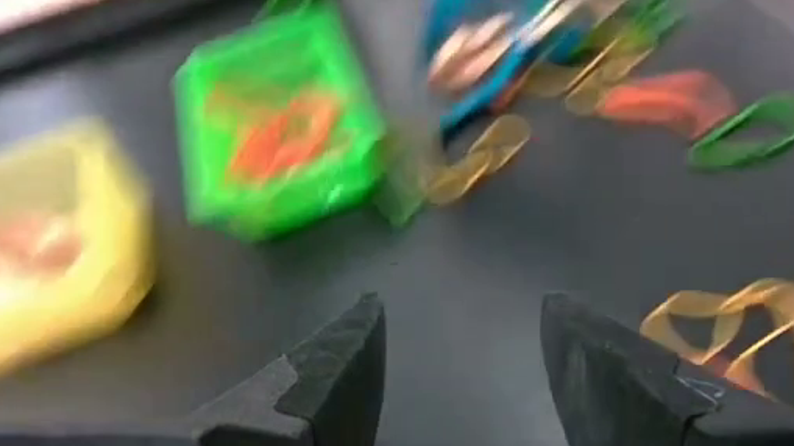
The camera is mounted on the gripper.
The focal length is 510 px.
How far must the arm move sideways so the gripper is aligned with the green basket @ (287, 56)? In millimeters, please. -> 115 millimetres to the left.
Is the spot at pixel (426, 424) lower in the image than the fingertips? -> Yes.
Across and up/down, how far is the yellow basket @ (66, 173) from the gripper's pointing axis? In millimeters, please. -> 266 millimetres to the left / 32 millimetres down.
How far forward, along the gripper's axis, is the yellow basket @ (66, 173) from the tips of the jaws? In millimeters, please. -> Around 255 millimetres.
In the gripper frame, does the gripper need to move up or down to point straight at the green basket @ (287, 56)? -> Up.
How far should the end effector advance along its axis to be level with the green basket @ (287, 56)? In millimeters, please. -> Around 320 millimetres.
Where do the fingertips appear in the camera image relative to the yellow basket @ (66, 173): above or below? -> Below.
